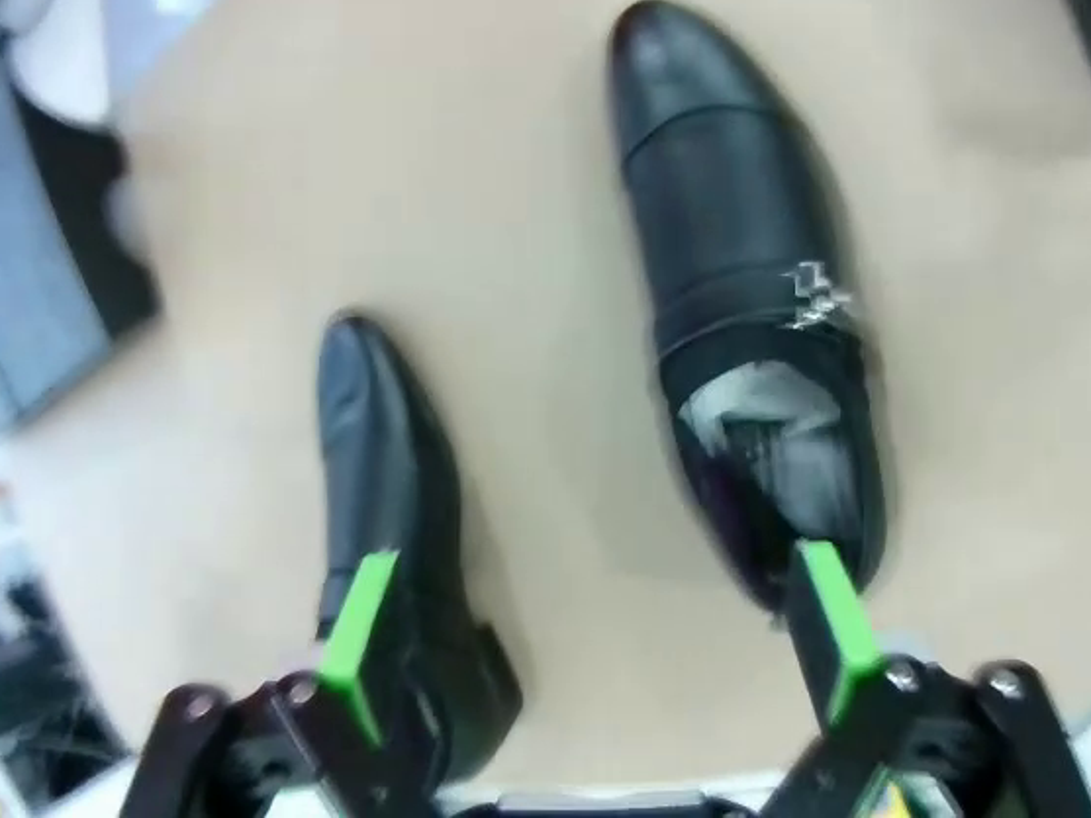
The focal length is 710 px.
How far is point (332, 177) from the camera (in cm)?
39.9
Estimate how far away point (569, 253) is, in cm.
35.4
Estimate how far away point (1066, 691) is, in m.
0.290
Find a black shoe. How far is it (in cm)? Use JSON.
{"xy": [757, 343], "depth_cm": 23.6}
